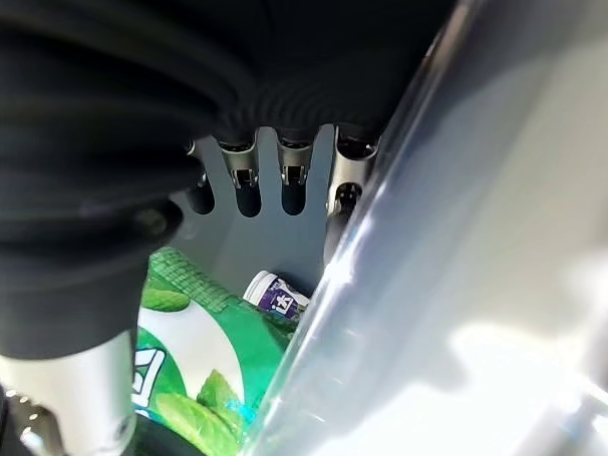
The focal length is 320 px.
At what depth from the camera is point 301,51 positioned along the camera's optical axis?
2.28 inches

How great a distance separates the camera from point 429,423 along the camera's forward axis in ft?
0.283

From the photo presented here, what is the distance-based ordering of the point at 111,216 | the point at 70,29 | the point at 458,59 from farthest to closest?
the point at 458,59 > the point at 111,216 > the point at 70,29

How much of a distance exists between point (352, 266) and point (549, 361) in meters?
0.049

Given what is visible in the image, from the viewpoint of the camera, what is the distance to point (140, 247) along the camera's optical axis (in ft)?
0.184

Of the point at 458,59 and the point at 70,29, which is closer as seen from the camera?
the point at 70,29

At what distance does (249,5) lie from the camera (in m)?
0.043

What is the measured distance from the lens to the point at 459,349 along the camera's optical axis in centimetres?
7.8

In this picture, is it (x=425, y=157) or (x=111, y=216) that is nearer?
(x=111, y=216)

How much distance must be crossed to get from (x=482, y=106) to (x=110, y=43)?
0.089 metres

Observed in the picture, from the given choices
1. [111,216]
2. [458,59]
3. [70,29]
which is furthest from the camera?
[458,59]

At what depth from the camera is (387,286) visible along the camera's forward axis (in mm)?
91

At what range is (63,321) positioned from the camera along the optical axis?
0.189 ft

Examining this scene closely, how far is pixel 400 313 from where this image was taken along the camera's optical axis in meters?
0.089

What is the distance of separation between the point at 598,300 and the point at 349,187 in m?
0.063

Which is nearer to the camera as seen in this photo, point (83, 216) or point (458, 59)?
point (83, 216)

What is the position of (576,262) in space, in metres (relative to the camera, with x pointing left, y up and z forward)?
(-0.058, -0.007, 0.071)

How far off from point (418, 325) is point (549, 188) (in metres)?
0.043

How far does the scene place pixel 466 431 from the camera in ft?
0.264

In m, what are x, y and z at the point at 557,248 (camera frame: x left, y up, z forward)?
(-0.054, -0.004, 0.071)

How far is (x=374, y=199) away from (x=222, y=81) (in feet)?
0.189

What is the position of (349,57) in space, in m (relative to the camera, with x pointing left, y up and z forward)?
(-0.008, 0.032, 0.062)
